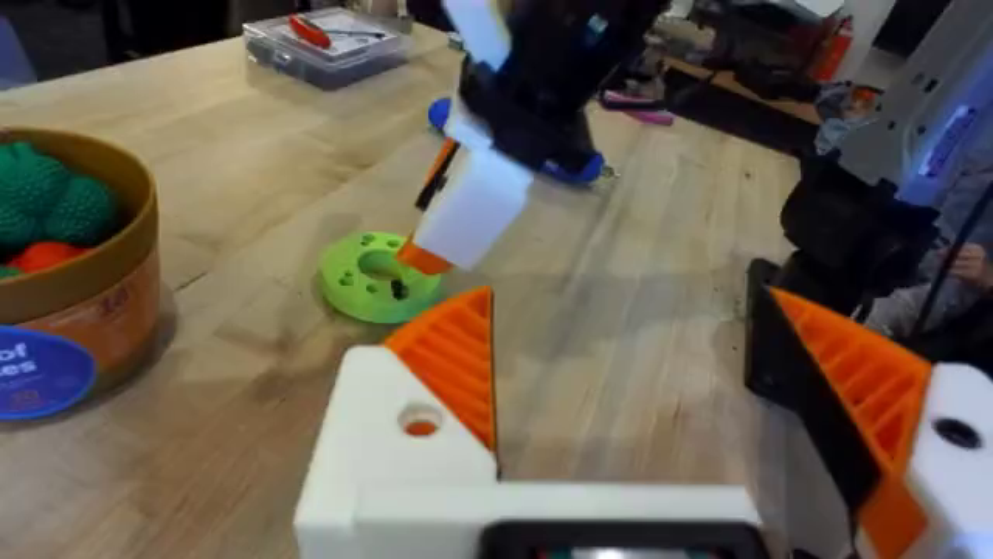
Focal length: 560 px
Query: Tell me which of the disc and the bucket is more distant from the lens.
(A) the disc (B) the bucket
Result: A
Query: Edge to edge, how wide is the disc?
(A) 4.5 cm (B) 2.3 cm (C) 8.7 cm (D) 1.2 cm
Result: C
